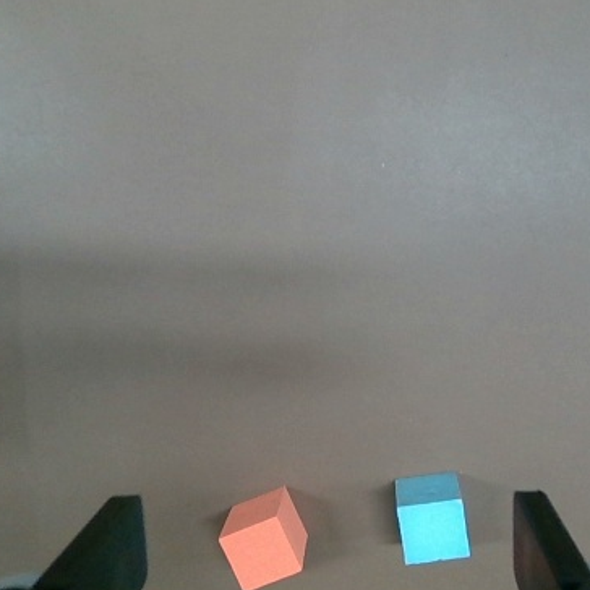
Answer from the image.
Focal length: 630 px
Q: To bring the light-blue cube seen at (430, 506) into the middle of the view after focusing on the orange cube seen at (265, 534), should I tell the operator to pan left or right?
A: right
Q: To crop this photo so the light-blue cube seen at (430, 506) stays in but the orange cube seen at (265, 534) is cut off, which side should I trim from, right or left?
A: left
